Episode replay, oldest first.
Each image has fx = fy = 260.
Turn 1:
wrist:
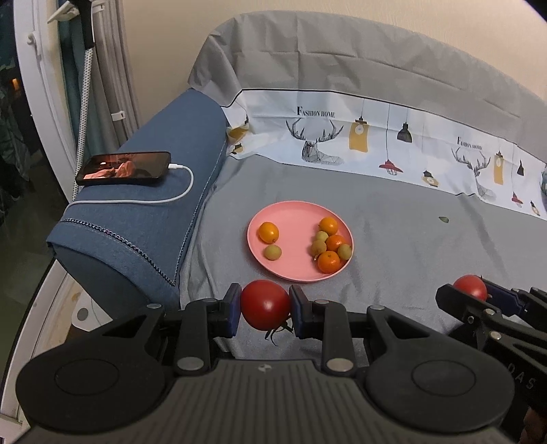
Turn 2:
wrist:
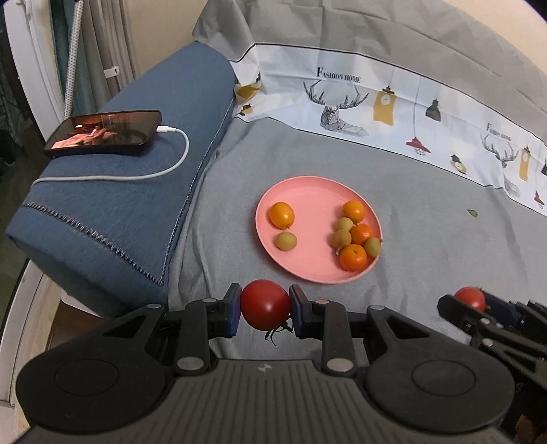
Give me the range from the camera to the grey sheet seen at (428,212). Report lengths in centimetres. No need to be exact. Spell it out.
Forty-four centimetres
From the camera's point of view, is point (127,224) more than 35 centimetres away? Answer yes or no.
No
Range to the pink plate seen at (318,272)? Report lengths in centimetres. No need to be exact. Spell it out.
Thirty-five centimetres
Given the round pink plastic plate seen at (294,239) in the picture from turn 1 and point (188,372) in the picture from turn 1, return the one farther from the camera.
The round pink plastic plate seen at (294,239) in the picture from turn 1
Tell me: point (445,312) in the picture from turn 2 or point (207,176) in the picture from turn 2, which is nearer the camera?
Point (445,312) in the picture from turn 2
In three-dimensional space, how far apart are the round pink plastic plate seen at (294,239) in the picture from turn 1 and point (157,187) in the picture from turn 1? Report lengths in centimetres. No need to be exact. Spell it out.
Twenty-seven centimetres
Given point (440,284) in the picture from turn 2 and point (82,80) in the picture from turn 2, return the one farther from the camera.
Point (82,80) in the picture from turn 2
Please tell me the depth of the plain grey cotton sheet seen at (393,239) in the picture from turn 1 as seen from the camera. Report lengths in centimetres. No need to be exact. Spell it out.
Fifty centimetres
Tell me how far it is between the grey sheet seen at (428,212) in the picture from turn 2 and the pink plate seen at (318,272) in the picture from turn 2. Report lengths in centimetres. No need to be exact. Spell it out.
Twenty-nine centimetres
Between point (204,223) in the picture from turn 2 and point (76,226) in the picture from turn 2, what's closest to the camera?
Point (76,226) in the picture from turn 2
